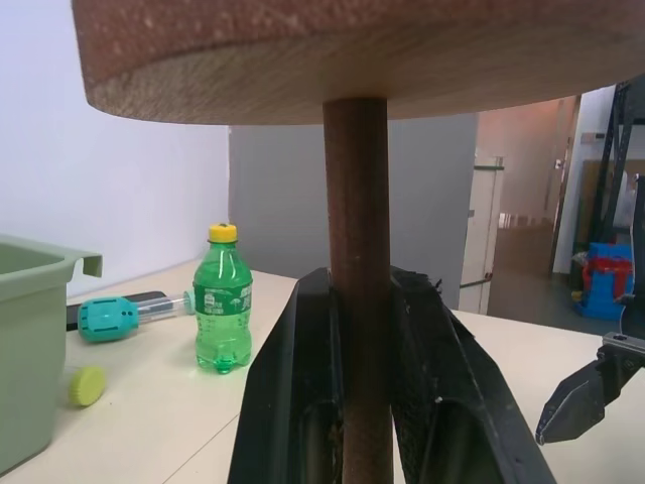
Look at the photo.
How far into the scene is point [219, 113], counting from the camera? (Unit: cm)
around 8.6 cm
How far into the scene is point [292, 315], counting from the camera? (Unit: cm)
around 7.3 cm
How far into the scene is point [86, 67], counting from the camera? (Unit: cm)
around 6.3 cm
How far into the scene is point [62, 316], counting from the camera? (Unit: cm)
around 29.7 cm
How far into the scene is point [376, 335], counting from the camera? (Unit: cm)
around 7.9 cm
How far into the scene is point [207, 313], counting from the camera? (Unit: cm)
around 42.4 cm
